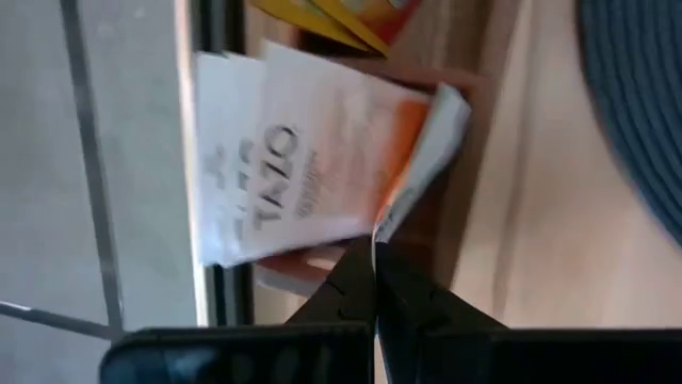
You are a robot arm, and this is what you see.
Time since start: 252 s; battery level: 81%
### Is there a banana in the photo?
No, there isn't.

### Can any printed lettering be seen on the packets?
Yes, it can.

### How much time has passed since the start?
252 s

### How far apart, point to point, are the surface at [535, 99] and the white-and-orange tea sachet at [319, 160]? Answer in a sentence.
The 3D distance between the surface at [535, 99] and the white-and-orange tea sachet at [319, 160] comes to 4.0 inches.

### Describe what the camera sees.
White packets, one printed with TAZO, sit in a wooden holder, with some yellow packets above them. A dark, round, ridged item lies on a pale surface at the right, and grey tiles show on the left. The black gripper is at the bottom of the view.

